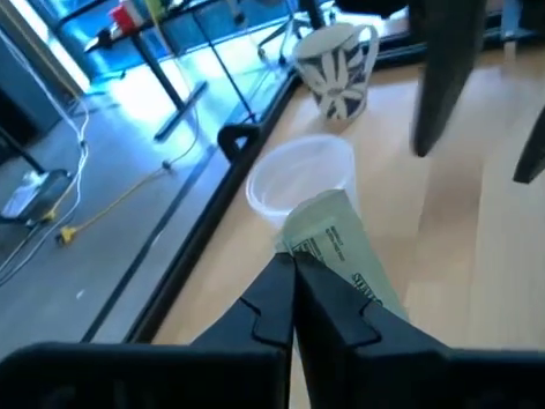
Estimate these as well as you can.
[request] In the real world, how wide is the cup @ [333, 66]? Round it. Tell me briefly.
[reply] I'd put it at 9 centimeters.
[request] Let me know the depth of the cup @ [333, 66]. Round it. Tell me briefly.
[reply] Its depth is about 46 centimeters.
